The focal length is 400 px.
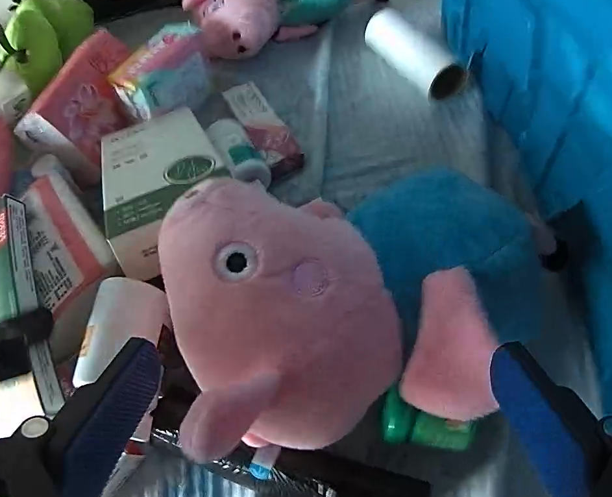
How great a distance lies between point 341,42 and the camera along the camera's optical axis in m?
0.355

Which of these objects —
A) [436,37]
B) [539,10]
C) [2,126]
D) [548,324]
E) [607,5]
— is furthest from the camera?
[436,37]

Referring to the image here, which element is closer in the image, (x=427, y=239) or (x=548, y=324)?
(x=427, y=239)

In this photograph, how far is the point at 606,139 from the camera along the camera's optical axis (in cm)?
11.0

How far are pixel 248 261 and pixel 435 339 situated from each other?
2.89 inches

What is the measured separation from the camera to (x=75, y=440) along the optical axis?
0.068m

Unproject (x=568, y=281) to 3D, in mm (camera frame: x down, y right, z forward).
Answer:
(24, 173, 222)

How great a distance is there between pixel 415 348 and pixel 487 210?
0.223 ft

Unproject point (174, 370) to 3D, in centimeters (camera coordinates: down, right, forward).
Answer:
(6.6, -7.0, 19.8)

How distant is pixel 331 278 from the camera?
138 millimetres

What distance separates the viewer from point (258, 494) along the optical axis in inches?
7.32

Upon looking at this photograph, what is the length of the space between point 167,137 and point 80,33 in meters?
0.246

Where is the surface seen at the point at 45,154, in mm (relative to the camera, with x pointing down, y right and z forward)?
(-72, -210, 264)

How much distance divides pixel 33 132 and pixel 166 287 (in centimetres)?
21.0

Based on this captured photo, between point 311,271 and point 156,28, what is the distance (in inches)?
16.90

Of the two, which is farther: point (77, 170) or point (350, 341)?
point (77, 170)

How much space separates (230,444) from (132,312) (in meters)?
0.097

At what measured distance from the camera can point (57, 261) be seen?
209 millimetres

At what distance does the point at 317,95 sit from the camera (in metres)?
0.315

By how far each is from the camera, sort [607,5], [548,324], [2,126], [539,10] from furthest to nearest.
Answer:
[2,126] > [548,324] > [539,10] > [607,5]

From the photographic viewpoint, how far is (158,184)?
8.27 inches

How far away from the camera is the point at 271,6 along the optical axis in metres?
0.318
